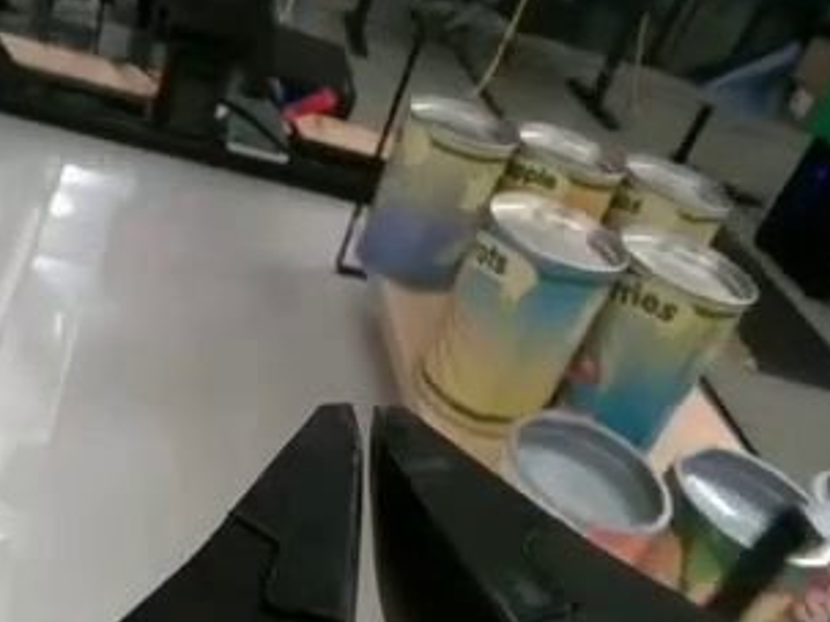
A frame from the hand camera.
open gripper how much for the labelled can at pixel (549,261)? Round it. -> Close to 6 cm.
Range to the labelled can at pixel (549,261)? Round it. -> Approximately 38 cm.
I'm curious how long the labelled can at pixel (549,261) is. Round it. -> I make the labelled can at pixel (549,261) about 11 cm.
